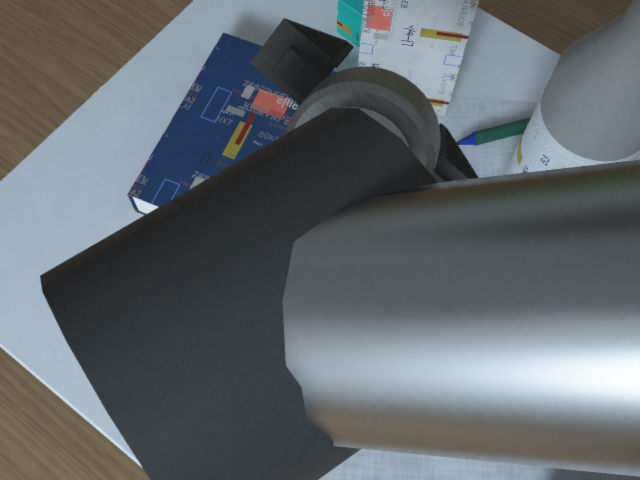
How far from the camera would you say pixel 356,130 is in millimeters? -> 198 millimetres
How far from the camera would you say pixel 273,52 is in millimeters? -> 346 millimetres
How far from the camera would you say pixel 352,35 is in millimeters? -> 714 millimetres
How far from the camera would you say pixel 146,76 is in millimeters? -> 706 millimetres
